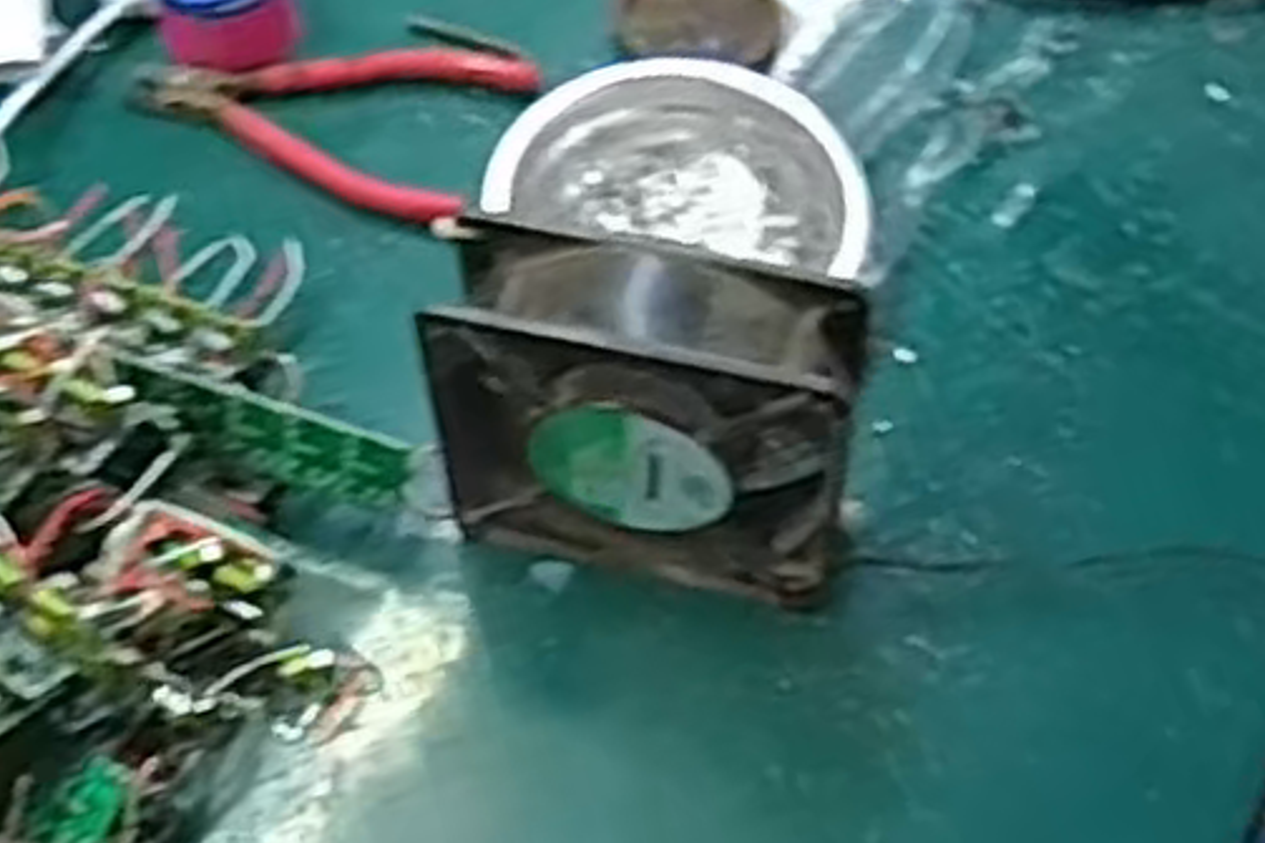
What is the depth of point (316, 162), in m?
0.63
